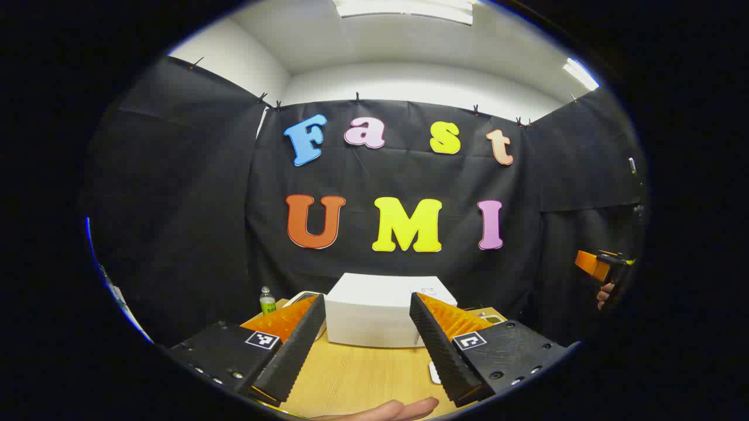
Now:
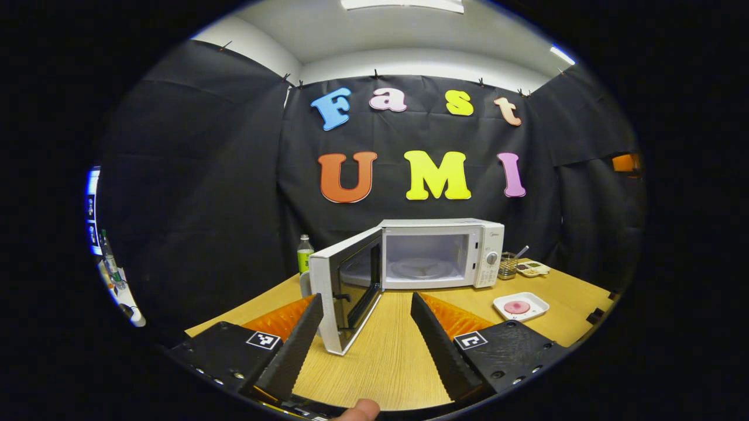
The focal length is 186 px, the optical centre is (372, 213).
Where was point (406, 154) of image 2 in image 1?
[377, 201]
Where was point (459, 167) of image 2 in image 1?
[433, 217]
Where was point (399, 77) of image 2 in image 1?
[382, 103]
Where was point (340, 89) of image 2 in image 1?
[316, 115]
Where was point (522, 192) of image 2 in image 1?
[498, 243]
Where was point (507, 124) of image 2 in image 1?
[497, 163]
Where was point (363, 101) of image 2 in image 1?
[338, 133]
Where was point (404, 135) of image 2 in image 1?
[377, 177]
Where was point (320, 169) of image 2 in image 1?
[288, 210]
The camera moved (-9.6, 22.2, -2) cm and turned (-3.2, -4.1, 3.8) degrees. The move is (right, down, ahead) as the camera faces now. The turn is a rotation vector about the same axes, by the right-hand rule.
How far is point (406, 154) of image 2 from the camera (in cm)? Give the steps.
Match in image 1: (377, 201)
Lens distortion: too large to triangulate
Estimated depth: about 91.6 cm
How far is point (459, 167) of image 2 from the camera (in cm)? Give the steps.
Match in image 1: (433, 217)
Lens distortion: too large to triangulate
Estimated depth: about 88.6 cm
